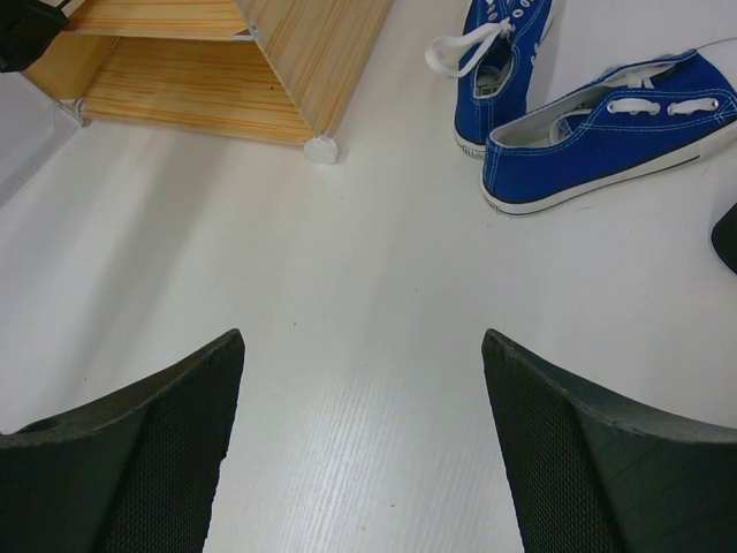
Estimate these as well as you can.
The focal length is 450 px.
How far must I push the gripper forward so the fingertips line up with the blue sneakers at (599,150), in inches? 9.2
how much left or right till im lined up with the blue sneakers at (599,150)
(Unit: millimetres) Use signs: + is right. 193
